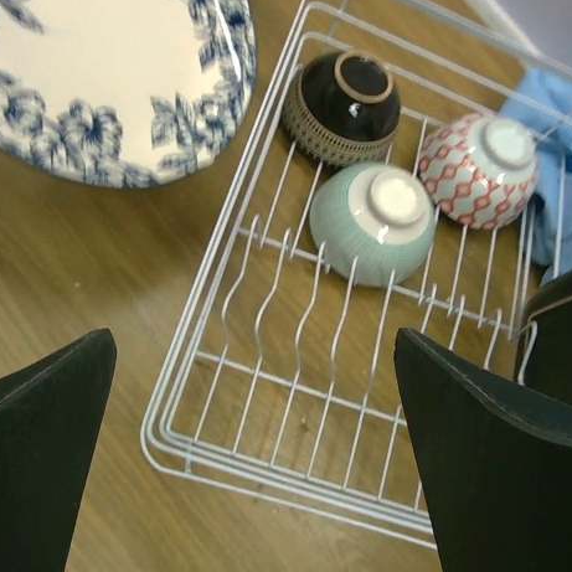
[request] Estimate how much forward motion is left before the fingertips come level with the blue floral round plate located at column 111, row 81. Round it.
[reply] Around 20 centimetres forward.
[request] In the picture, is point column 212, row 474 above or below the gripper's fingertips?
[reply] In the picture, point column 212, row 474 is below the gripper's fingertips.
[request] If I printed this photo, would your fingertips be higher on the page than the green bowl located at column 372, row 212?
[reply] No.
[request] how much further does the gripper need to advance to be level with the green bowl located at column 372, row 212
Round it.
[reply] Approx. 20 centimetres.
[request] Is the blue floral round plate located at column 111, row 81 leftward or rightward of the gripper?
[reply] Going by the photo, left.
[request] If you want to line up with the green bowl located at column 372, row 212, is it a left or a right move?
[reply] Right.
